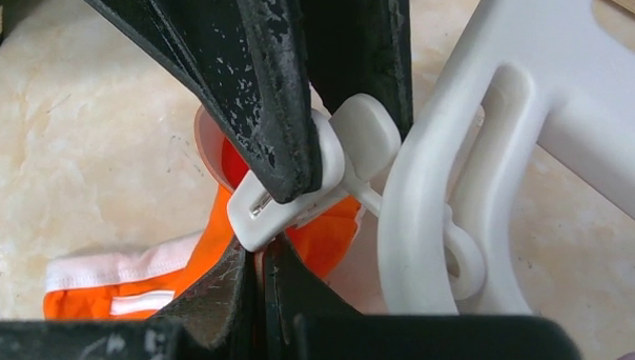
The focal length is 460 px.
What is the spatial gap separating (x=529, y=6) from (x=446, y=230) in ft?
0.153

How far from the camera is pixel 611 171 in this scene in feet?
0.293

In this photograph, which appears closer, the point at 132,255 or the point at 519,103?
the point at 519,103

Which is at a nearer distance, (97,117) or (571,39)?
(571,39)

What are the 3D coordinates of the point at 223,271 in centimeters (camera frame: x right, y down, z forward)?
(-2.1, 2.0, 10.1)

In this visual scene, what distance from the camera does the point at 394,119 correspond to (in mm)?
85

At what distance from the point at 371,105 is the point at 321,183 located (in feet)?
0.059

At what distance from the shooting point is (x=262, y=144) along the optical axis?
2.96 inches

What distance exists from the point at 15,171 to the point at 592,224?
32.9 cm

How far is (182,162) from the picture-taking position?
0.263 m

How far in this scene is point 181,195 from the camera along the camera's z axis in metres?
0.257

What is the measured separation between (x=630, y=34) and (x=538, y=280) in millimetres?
151

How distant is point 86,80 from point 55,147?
0.050 meters

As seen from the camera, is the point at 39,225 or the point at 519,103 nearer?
the point at 519,103

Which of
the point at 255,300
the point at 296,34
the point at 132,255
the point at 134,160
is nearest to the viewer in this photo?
the point at 296,34

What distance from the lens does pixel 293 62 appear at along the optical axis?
0.065 meters

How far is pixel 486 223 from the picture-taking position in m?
0.072

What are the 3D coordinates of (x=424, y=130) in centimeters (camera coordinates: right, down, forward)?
(1.7, -0.8, 7.6)

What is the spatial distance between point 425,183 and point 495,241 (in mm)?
14

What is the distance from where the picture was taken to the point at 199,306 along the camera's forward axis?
0.265ft

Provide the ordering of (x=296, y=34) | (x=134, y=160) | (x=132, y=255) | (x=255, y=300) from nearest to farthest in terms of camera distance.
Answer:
(x=296, y=34) < (x=255, y=300) < (x=132, y=255) < (x=134, y=160)

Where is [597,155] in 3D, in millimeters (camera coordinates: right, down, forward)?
(51, -5, 88)

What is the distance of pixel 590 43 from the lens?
0.289 feet
